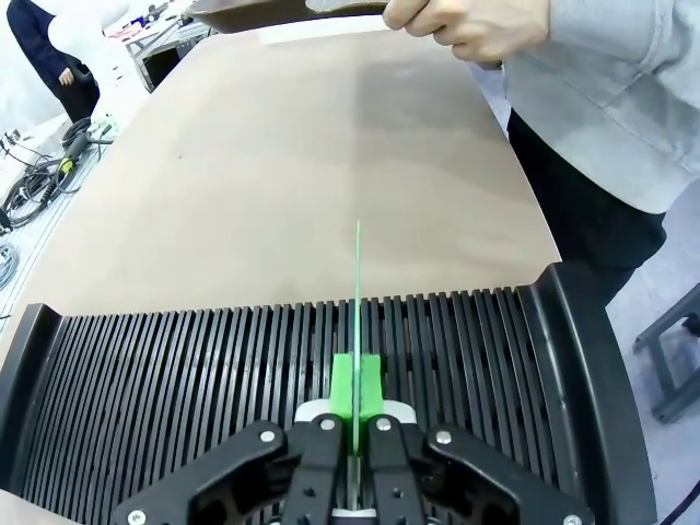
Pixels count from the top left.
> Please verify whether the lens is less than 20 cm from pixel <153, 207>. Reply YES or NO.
NO
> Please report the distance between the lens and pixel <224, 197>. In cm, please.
about 40.5 cm
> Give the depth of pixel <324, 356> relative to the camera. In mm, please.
about 251 mm
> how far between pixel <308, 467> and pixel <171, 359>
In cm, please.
about 21.5 cm
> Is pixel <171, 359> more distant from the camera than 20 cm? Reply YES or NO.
YES
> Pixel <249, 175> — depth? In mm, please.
about 421 mm
